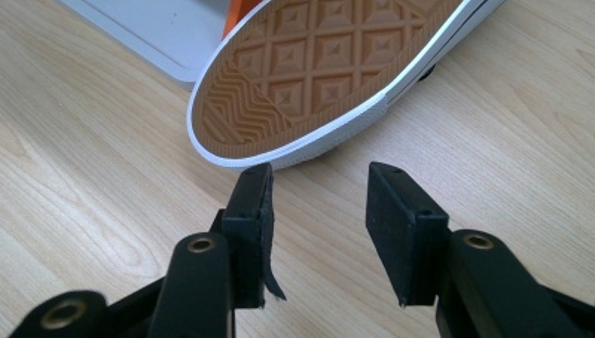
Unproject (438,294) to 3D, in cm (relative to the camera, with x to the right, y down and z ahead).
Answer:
(3.3, 2.9, 7.6)

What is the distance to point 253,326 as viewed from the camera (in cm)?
18.2

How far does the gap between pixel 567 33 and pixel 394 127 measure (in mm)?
152

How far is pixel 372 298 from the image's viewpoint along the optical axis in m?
0.187

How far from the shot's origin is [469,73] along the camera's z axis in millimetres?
226

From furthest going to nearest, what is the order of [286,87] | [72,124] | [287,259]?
[72,124] > [287,259] > [286,87]

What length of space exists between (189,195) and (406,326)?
0.149 m

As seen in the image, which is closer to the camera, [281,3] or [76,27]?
[281,3]

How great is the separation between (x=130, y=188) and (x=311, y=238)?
118 millimetres

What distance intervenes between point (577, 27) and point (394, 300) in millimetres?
239

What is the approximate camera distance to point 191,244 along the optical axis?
70mm

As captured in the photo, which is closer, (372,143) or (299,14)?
(299,14)

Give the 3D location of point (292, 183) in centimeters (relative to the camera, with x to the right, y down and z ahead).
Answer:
(-0.3, 0.9, 20.4)

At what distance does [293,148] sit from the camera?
0.518 feet

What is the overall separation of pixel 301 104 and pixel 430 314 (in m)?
0.139

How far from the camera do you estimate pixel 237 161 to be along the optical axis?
16.8 centimetres

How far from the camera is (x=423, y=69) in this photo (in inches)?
6.39

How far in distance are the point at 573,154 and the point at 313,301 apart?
0.634ft

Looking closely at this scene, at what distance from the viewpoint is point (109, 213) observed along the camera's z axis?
0.648 feet

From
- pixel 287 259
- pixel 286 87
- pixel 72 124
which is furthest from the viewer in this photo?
pixel 72 124

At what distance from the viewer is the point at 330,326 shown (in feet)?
0.600

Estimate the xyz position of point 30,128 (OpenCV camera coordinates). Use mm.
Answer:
(-178, -27, 211)

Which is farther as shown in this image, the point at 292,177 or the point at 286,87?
the point at 292,177
